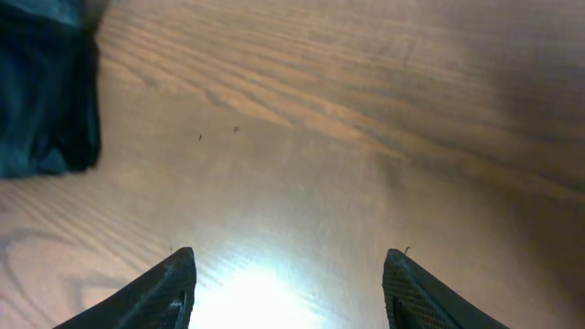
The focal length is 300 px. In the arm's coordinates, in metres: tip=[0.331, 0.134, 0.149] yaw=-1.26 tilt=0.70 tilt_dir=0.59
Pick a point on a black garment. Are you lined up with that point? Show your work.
Black garment: pixel (49, 120)
Spot straight below the gripper: (333, 250)
Error right in the image ≈ -0.292 m
Error up in the image ≈ 0.128 m
Image right, in the arm's axes = (cos(yaw), sin(yaw)) = (cos(-1.26), sin(-1.26)) = (0.306, -0.952)
Image up, in the arm's axes = (-sin(yaw), cos(yaw)) = (0.952, 0.306)
Move = error right × image right + error up × image up = -0.292 × (0.306, -0.952) + 0.128 × (0.952, 0.306) = (0.033, 0.317) m
Target = tip + move = (0.331, 0.134) + (0.033, 0.317) = (0.364, 0.451) m
Distance to move = √(0.033² + 0.317²) = 0.319 m
Lined up (within 0.02 m)? 0.319 ≥ 0.02, so no
